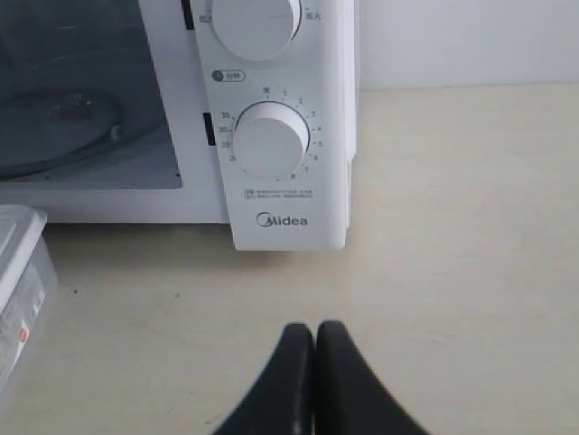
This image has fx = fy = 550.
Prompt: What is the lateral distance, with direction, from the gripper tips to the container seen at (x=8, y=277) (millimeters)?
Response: Should be 178 mm to the left.

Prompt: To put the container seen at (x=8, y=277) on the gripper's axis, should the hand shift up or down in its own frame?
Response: Shift down.

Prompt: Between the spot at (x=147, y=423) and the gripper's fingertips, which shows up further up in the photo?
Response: In the photo, the gripper's fingertips appear further up.

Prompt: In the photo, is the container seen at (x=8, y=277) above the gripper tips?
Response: Yes.

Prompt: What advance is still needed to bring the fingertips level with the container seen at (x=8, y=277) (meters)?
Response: The container seen at (x=8, y=277) is 0.193 m ahead.

